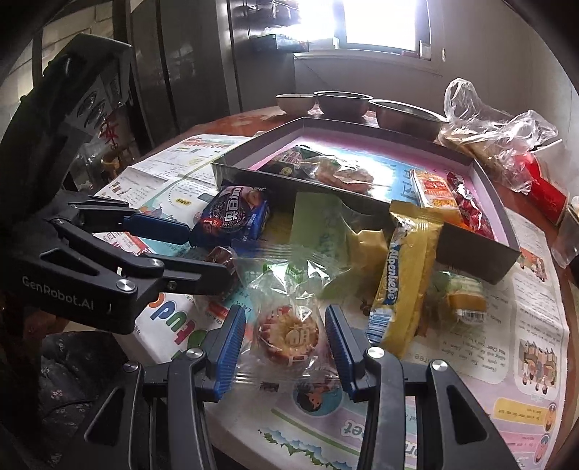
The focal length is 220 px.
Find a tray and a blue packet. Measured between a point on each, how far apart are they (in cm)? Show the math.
Tray: at (350, 134), depth ≈ 31.9 cm
Blue packet: at (238, 214), depth ≈ 16.9 cm
Offset across the image ≈ 21.9 cm
Depth offset = 31.9 - 16.9 = 15.0 cm
Total distance = √(offset across the image² + depth offset²) = √(21.9² + 15.0²) = 26.5 cm
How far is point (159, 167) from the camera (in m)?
0.341
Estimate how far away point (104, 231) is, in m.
0.123
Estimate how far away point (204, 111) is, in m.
0.917
